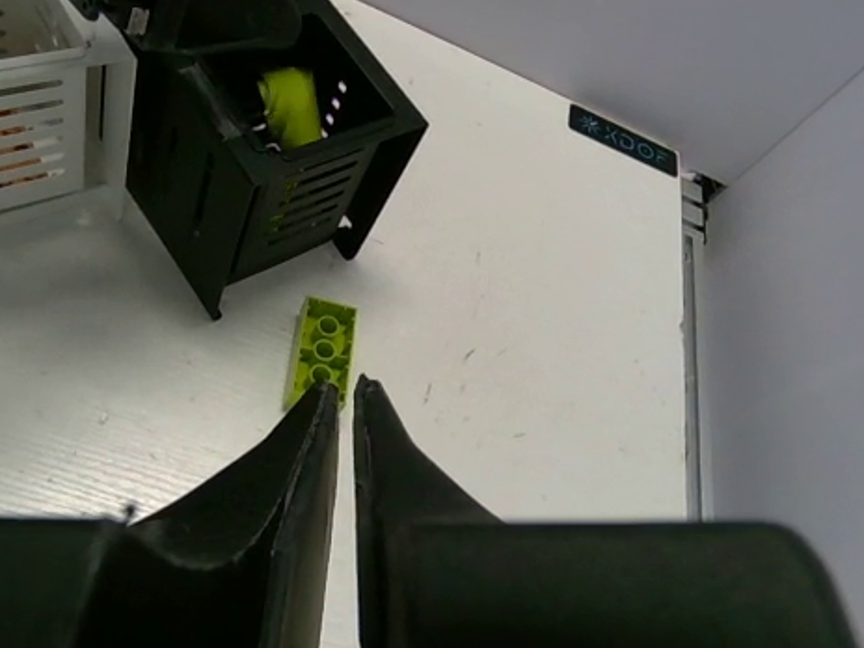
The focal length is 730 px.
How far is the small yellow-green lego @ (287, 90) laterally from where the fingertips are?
4.4cm to the left, approximately.
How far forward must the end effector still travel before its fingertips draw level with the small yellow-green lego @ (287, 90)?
It's 26.3cm.
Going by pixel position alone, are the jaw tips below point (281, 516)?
No.
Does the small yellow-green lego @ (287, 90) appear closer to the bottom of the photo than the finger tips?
No.
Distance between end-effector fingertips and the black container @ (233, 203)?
21.3cm.
